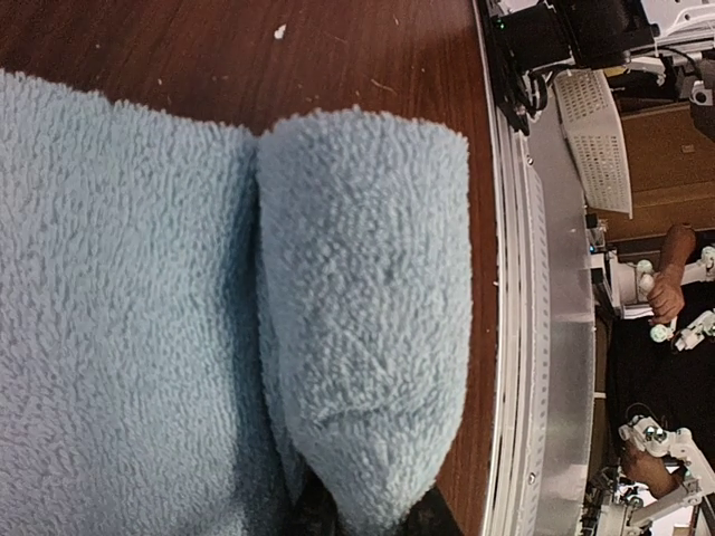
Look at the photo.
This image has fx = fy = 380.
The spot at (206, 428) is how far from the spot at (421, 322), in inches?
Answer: Close to 1.9 inches.
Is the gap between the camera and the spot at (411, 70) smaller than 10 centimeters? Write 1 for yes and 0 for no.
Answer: 0
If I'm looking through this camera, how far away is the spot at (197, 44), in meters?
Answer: Close to 0.084 meters.
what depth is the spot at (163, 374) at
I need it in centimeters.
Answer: 6.2 centimeters from the camera.
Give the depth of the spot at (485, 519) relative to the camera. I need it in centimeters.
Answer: 19.7 centimeters, roughly.
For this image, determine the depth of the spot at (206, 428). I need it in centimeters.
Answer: I'd say 6.8 centimeters.
